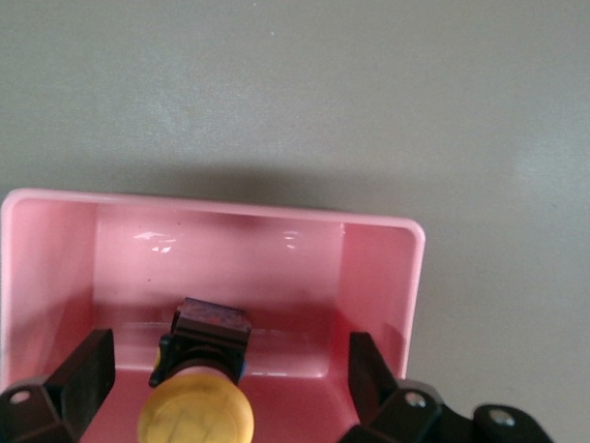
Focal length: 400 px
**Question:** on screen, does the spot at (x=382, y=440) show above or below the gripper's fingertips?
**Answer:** below

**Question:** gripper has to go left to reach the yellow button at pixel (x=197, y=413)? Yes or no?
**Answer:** yes

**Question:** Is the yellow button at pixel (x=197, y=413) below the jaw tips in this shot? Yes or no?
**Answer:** yes

